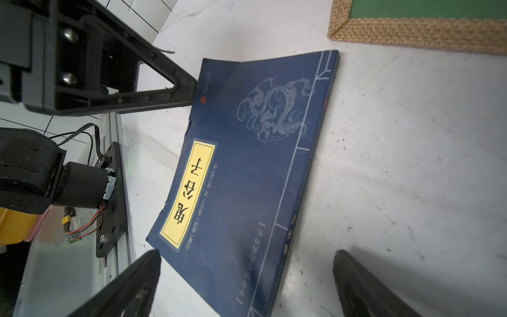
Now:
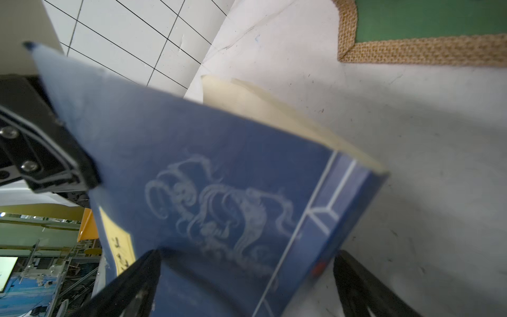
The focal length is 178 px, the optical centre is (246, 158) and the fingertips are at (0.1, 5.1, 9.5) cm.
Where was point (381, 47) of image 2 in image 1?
[376, 25]
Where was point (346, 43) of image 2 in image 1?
[339, 18]
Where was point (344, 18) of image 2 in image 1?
out of view
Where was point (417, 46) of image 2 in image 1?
[415, 26]
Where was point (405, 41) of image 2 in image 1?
[403, 20]
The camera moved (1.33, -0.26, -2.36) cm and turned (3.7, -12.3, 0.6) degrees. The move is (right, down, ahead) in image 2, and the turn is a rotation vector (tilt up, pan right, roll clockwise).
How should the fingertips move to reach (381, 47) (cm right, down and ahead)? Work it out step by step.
Same point in image 1: (376, 25)
Lens distortion: small
With the camera's turn undone = (376, 25) rotated by (-3.7, 12.3, -0.6) degrees = (435, 15)
Shift in x = 435 - 381 = 54 px
Pixels from centre = 435 - 246 = 189 px
Depth = (focal length * move right - pixels from centre * move ahead) / shift = (178 * 1.33 - 189 * (-2.36)) / 54 = (236.74 - (-446.04)) / 54 = 682.78 / 54 = 12.6 cm
Right of the camera: about 9.6 cm
Down from the camera: about -7.4 cm
From the fingertips = (right, down, depth) - fingertips = (9.6, -7.4, 12.6) - (0.1, 5.1, 9.5) = (9.5, -12.5, 3.1) cm
Between the fingers? no
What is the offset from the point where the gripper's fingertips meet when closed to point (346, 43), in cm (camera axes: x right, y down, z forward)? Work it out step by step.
Same point in image 1: (339, 18)
Lens distortion: small
With the camera's turn undone = (339, 18) rotated by (-3.7, 12.3, -0.6) degrees = (386, 16)
Shift in x = 386 - 346 = 40 px
Pixels from centre = 386 - 246 = 140 px
Depth = (focal length * move right - pixels from centre * move ahead) / shift = (178 * 1.33 - 140 * (-2.36)) / 40 = (236.74 - (-330.4)) / 40 = 567.14 / 40 = 14.2 cm
Right of the camera: about 8.1 cm
Down from the camera: about -8.6 cm
From the fingertips = (right, down, depth) - fingertips = (8.1, -8.6, 14.2) - (0.1, 5.1, 9.5) = (8.0, -13.7, 4.7) cm
Between the fingers? no
